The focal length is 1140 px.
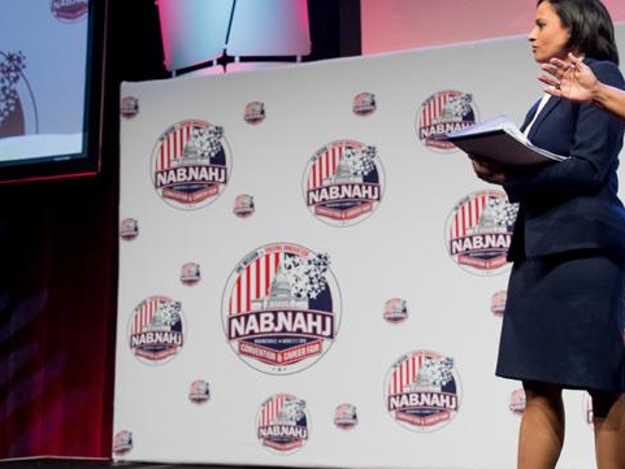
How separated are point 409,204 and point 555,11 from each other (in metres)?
2.12

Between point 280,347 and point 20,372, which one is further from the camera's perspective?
point 20,372

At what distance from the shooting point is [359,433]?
4612mm

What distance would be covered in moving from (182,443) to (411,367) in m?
1.10

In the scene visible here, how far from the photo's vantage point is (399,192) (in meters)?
4.64

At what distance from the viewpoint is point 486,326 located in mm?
4416

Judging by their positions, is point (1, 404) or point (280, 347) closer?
point (280, 347)

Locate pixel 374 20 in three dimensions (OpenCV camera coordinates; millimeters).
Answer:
(291, -999, 5310)

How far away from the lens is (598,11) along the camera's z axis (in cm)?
253

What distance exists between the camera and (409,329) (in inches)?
179

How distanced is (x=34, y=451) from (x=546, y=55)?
397 cm

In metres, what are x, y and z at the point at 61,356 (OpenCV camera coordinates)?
(-1.26, 0.61, 5.73)

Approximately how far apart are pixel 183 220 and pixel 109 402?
110cm

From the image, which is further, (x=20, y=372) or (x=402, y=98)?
(x=20, y=372)

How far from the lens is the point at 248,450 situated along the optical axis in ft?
15.7

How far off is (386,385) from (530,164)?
2260mm

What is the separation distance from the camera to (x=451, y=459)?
4419mm

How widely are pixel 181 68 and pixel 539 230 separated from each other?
3527mm

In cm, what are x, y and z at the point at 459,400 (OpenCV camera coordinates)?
(57, 64, 441)

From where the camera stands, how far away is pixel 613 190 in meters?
2.51

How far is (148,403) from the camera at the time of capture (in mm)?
5027
